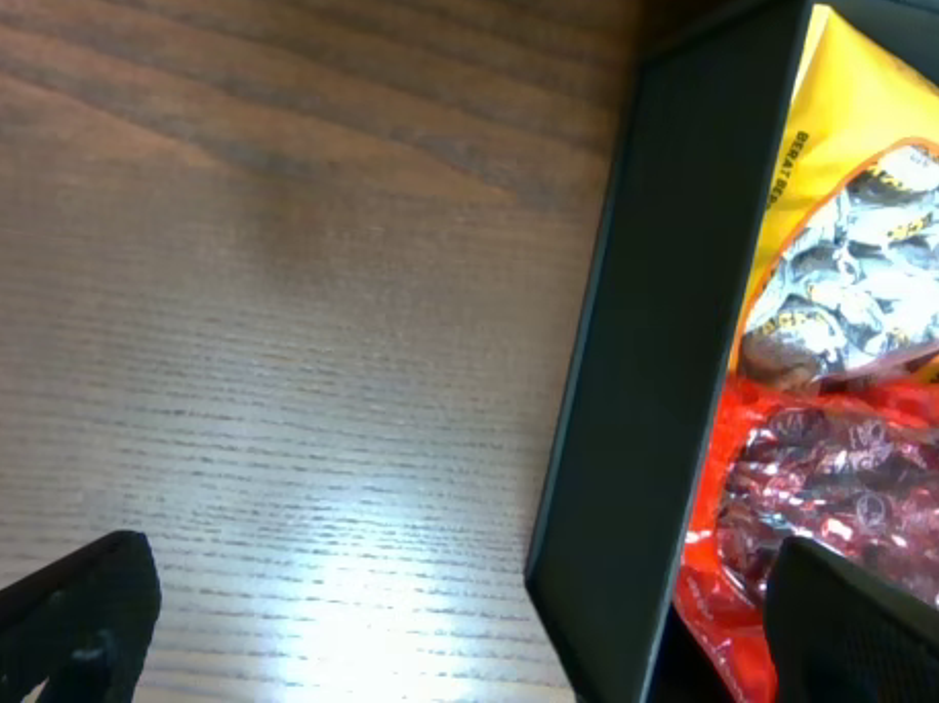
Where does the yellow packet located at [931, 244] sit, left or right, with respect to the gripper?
right
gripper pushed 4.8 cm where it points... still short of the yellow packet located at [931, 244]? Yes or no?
yes
